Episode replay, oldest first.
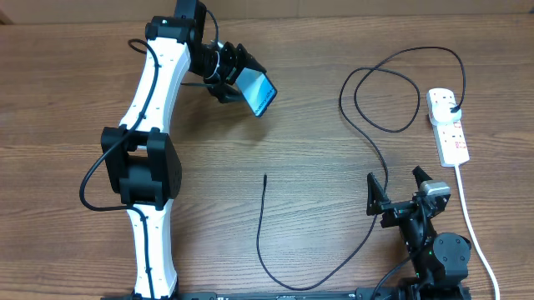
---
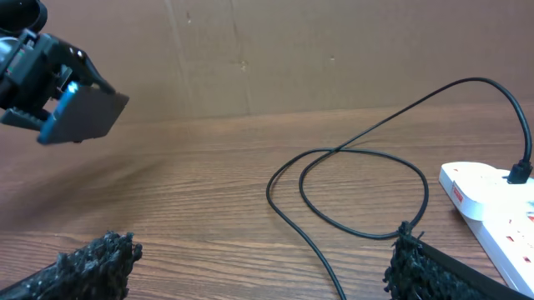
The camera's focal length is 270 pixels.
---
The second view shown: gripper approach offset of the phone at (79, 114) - 228 mm
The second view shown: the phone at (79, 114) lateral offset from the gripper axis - 217 mm left
